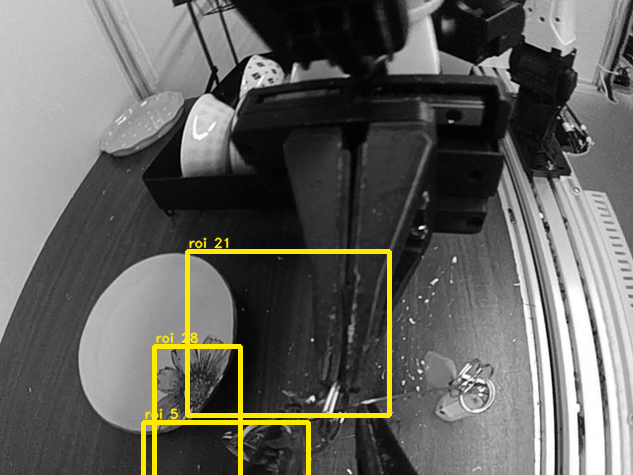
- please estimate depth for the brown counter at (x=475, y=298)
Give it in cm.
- 28.9 cm
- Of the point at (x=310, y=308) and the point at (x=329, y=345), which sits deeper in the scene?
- the point at (x=310, y=308)
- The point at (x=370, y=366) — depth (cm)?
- 9.2 cm
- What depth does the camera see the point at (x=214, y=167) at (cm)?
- 35.7 cm
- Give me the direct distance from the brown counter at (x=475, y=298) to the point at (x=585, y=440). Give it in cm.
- 17.4 cm
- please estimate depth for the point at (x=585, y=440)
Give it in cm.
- 19.2 cm
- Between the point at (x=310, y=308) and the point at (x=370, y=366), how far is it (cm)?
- 22.1 cm
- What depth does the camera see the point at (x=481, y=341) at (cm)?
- 26.4 cm
